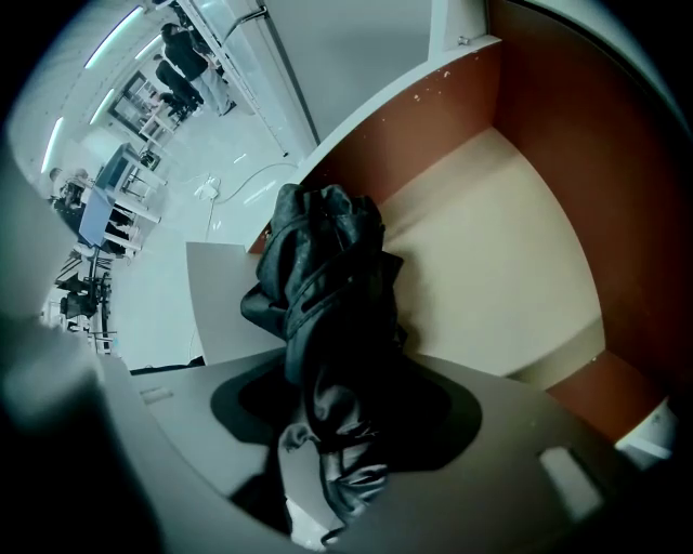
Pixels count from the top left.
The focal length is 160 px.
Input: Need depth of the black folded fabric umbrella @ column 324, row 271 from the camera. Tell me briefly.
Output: The depth of the black folded fabric umbrella @ column 324, row 271 is 7.8 centimetres.
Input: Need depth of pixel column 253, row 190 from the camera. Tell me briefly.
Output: The depth of pixel column 253, row 190 is 87.8 centimetres.
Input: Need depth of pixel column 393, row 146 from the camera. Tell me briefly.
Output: The depth of pixel column 393, row 146 is 10.8 centimetres.
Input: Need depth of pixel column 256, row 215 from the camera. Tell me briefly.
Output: The depth of pixel column 256, row 215 is 85.8 centimetres.
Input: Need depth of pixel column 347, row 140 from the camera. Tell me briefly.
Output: The depth of pixel column 347, row 140 is 9.1 centimetres.
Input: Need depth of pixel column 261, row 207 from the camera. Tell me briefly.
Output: The depth of pixel column 261, row 207 is 85.2 centimetres.
